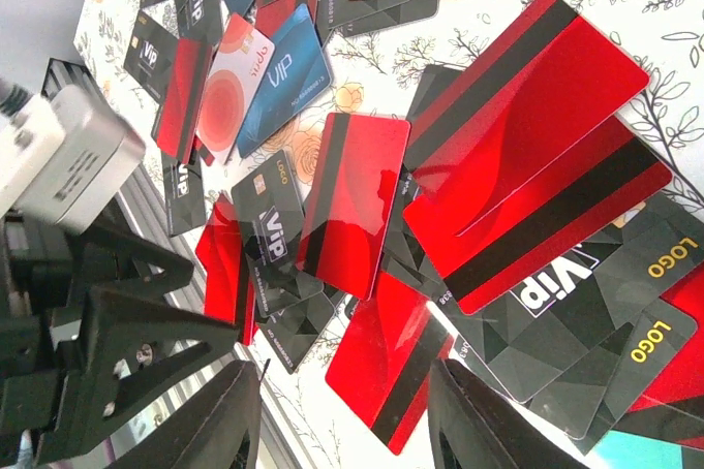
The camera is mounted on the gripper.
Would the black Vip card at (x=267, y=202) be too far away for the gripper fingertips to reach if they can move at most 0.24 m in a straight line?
Nope.
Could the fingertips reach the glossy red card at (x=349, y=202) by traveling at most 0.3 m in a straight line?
Yep.
